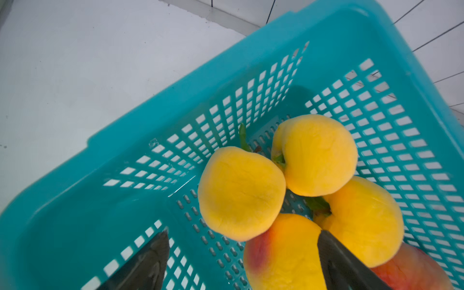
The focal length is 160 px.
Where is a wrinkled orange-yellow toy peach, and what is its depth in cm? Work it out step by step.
Position in the image: (242, 181)
Endpoints: (201, 176), (279, 211)
Size in the image = sqrt((279 - 201)**2 + (211 - 176)**2) = 85 px
Actual size ~ 6.3 cm
Depth = focal length * actual size / size in the image = 160 * 6.3 / 85 = 11.9 cm
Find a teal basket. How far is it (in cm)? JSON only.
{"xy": [329, 61], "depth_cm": 14.3}
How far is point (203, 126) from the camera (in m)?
0.118
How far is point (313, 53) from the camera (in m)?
0.134
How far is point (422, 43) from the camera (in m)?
0.195
